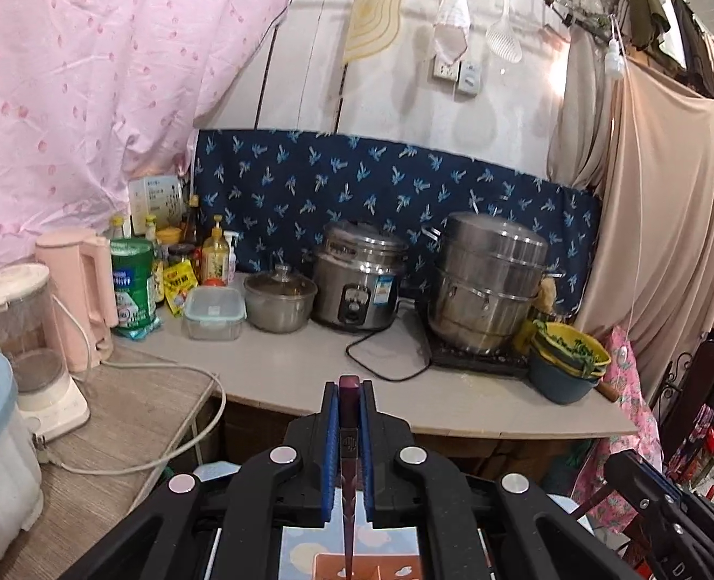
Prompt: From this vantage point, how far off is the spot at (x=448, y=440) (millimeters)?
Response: Close to 720 mm.

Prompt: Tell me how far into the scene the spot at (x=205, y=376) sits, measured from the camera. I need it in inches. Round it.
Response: It's 22 in away.

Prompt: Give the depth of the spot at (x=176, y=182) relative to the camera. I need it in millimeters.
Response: I'd say 960 mm.

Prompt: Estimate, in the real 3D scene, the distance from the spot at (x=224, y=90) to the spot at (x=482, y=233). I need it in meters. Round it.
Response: I get 0.95 m.

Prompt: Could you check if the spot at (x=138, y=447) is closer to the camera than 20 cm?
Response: no

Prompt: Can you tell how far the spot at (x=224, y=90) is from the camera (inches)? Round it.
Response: I'd say 36 in.

